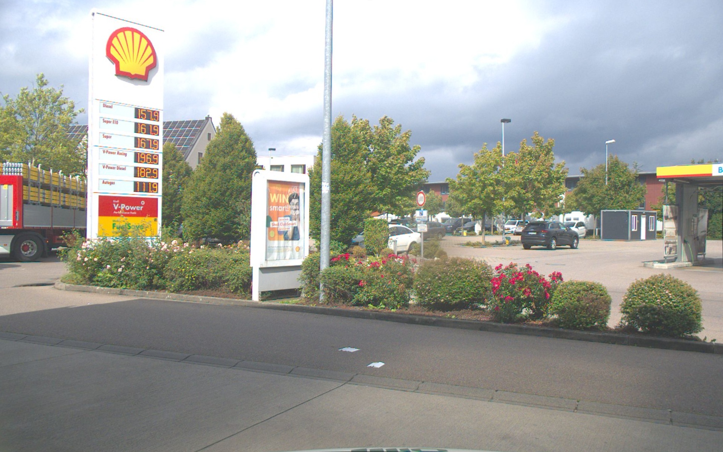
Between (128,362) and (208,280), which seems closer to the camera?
(128,362)

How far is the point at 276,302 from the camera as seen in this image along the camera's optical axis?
12919 mm

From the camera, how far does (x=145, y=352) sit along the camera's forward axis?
768 centimetres

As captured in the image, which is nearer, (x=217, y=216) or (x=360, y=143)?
(x=360, y=143)

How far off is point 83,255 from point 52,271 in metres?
7.31

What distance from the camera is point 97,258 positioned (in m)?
14.8

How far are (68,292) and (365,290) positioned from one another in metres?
7.71

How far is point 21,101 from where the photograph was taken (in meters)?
60.6

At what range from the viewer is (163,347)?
784 cm

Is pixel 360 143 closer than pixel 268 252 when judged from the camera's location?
No

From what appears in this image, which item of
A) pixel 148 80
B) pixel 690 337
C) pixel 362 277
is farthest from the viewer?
pixel 148 80

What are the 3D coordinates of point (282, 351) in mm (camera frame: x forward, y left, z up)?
(7523, 1053, -1519)

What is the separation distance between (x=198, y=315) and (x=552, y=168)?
36.2 meters

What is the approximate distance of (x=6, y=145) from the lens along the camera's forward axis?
67.3 metres

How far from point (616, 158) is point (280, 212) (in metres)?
48.6

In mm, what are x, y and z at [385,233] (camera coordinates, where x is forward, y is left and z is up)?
(25074, -738, -425)

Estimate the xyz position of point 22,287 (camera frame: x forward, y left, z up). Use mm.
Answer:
(16157, 9166, -1646)

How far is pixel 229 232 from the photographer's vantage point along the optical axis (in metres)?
32.3

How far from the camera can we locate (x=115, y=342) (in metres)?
8.24

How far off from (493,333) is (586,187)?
1806 inches

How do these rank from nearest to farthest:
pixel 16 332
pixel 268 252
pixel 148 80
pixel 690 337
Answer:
pixel 690 337
pixel 16 332
pixel 268 252
pixel 148 80

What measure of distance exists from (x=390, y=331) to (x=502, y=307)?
178cm

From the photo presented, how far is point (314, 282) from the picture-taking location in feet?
42.2
